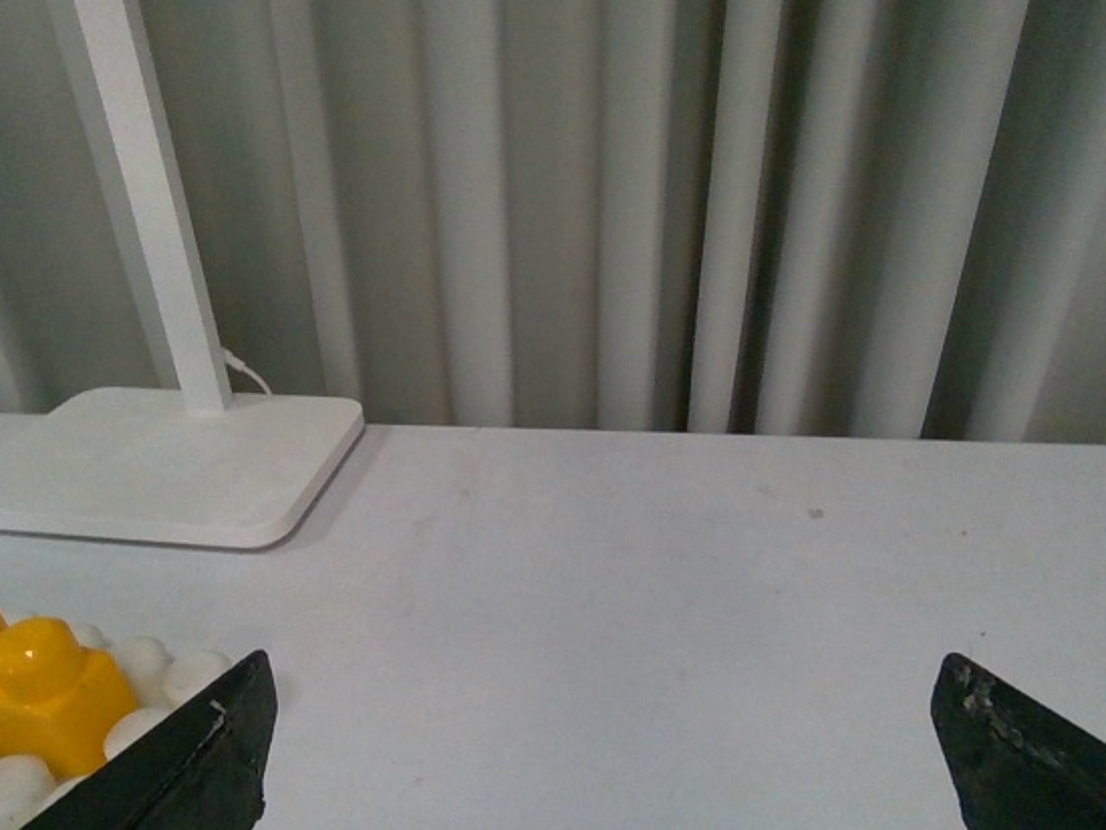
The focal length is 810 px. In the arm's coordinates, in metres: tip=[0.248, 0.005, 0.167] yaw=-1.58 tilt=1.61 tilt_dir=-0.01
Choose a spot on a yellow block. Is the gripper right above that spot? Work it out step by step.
Yellow block: at (19, 689)
Going straight down, the gripper lands: below the picture
Error right in the picture ≈ -0.170 m
Error up in the picture ≈ 0.112 m
Picture right, in the arm's axes = (cos(yaw), sin(yaw)) = (cos(-1.58), sin(-1.58)) = (-0.009, -1.000)
Picture up, in the arm's axes = (-sin(yaw), cos(yaw)) = (1.000, -0.009)
Move = error right × picture right + error up × picture up = -0.170 × (-0.009, -1.000) + 0.112 × (1.000, -0.009) = (0.114, 0.169) m
New position = tip + move = (0.248, 0.005) + (0.114, 0.169) = (0.362, 0.174) m
Distance to move = √(0.114² + 0.169²) = 0.204 m
Lined up (within 0.02 m)? 0.204 ≥ 0.02, so no
